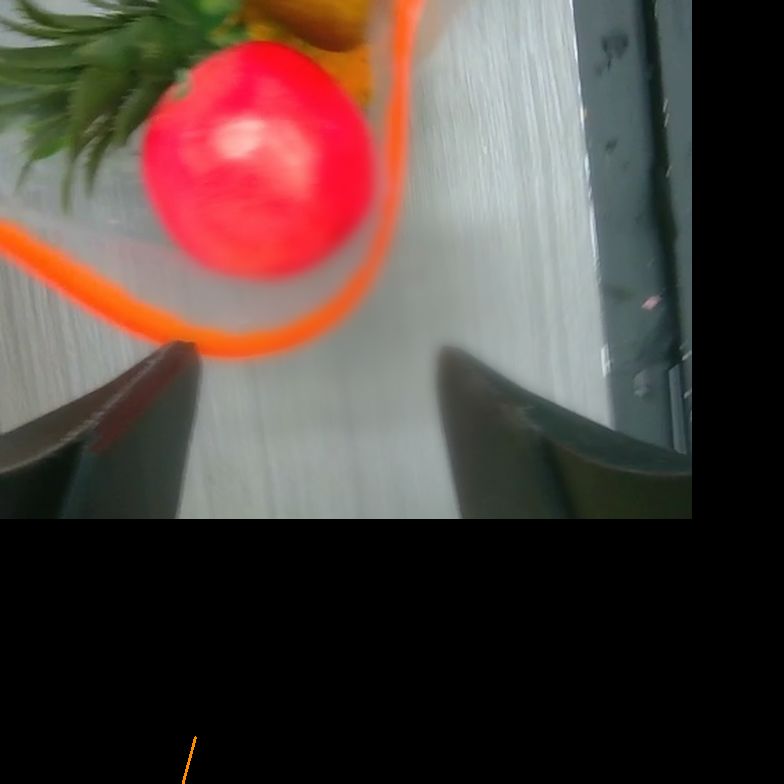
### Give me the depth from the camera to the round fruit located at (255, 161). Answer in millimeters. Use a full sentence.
From where the picture was taken, the round fruit located at (255, 161) is about 156 mm away.

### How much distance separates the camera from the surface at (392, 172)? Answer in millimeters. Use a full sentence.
The camera sees the surface at (392, 172) at a depth of 355 mm.

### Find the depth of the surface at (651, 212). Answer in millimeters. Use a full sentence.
The camera's distance to the surface at (651, 212) comes out to 336 mm.

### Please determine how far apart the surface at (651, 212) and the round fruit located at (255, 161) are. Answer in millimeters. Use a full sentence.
The segment joining the surface at (651, 212) and the round fruit located at (255, 161) has a length of 277 mm.

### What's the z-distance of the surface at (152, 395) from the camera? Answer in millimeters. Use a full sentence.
The depth of the surface at (152, 395) is 107 mm.

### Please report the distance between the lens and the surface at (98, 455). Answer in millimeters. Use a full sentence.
From where the picture was taken, the surface at (98, 455) is about 81 mm away.

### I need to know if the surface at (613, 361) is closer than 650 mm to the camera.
Yes.

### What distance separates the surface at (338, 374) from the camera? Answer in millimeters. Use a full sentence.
The distance from the camera to the surface at (338, 374) is 365 mm.

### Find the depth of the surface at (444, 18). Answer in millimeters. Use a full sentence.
In this image, the depth of the surface at (444, 18) is roughly 346 mm.

